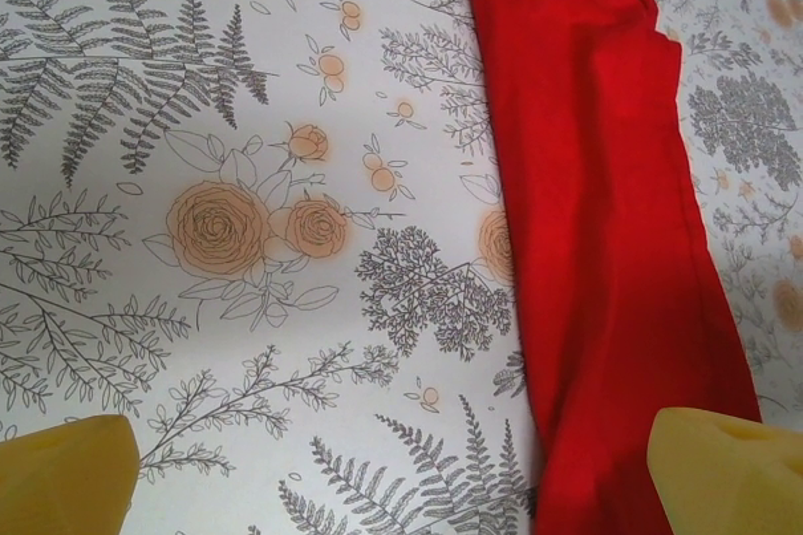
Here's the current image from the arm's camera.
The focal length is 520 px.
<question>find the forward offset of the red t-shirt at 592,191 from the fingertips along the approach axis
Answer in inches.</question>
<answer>8.4in</answer>
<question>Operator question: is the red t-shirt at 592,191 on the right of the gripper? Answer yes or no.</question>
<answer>yes</answer>
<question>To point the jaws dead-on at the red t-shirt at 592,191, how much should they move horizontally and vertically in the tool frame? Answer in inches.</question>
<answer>4.7in to the right, then 1.2in down</answer>
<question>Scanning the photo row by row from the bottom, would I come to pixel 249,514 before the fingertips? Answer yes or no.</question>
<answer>yes</answer>
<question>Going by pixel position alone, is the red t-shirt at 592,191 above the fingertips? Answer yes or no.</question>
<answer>yes</answer>
